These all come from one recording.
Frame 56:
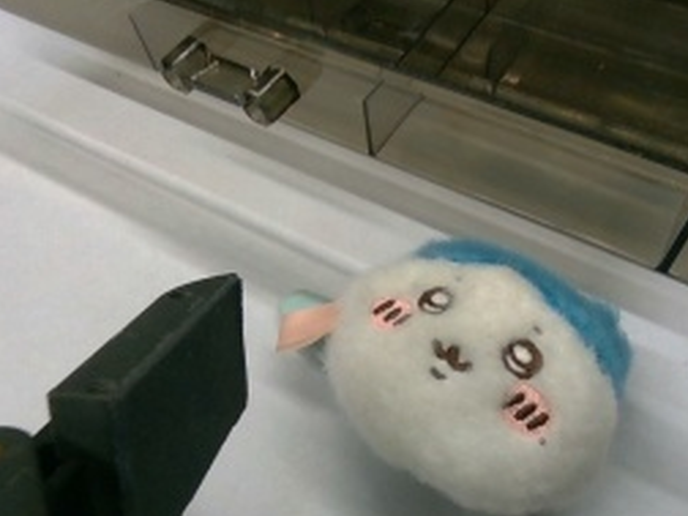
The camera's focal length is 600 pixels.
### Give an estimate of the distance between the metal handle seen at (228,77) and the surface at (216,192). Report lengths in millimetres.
About 51mm.

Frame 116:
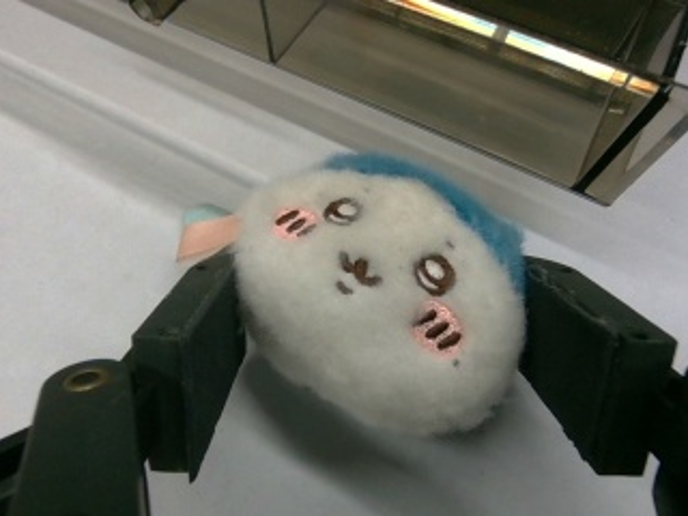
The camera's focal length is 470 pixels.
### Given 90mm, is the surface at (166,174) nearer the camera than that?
no

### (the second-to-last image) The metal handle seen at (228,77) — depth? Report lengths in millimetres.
Around 147mm.

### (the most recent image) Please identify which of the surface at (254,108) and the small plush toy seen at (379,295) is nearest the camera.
The small plush toy seen at (379,295) sits closer.

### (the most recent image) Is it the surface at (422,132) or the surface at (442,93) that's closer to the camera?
The surface at (442,93) is the nearer one.

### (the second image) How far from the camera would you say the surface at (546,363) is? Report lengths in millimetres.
Approximately 81mm.

